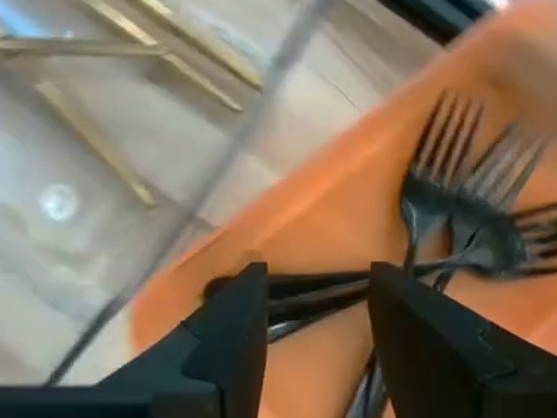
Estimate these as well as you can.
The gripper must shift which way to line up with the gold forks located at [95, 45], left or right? Left
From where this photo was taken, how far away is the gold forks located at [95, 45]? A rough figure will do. 22 centimeters
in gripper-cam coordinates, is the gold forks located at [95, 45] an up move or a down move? Up
